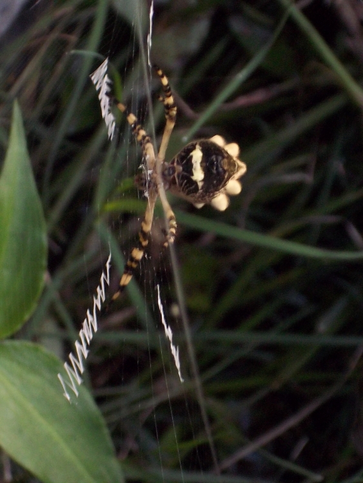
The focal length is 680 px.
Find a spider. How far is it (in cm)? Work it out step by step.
Pixel: (180, 176)
Opposite edges: (113, 299), (167, 79)
Size in pixels = sqrt((167 - 113)^2 + (299 - 79)^2) = 227 px
True size: about 4.2 cm
Depth = focal length * true size / size in pixels = 680 * 4.2 / 227 = 12.6 cm
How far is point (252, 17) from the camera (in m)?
0.158
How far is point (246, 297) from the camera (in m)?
0.158
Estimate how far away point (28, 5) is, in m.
0.140
